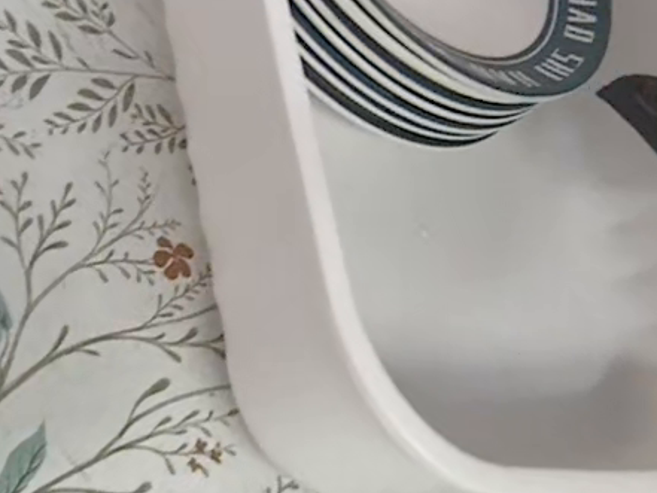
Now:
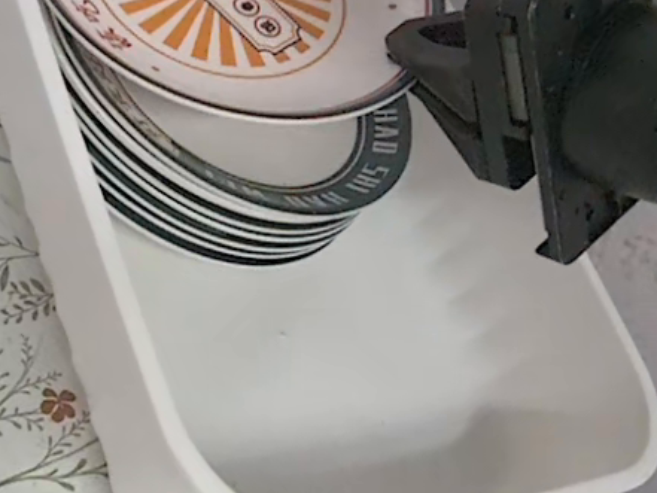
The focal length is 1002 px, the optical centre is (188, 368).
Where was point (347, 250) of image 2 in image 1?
[501, 148]
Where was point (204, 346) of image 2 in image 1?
[345, 223]
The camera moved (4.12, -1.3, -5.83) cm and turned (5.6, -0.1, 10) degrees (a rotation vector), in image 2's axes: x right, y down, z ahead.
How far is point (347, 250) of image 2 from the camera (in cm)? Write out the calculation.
In image 1: (501, 148)
Lens distortion: small, but non-square pixels can throw off triangulation
Depth by eye ≈ 47.0 cm
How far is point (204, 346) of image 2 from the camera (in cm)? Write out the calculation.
In image 1: (345, 223)
Lens distortion: small, but non-square pixels can throw off triangulation
Depth by eye ≈ 39.8 cm
